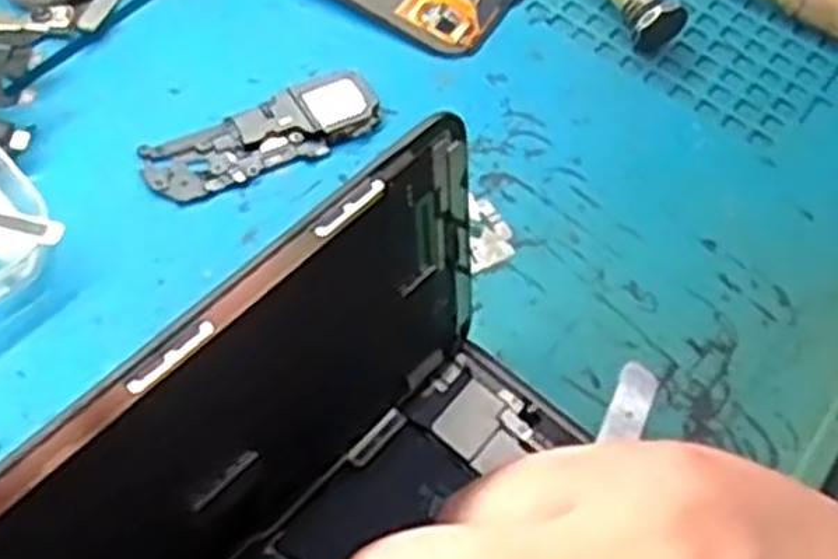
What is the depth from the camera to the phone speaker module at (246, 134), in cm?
26.6
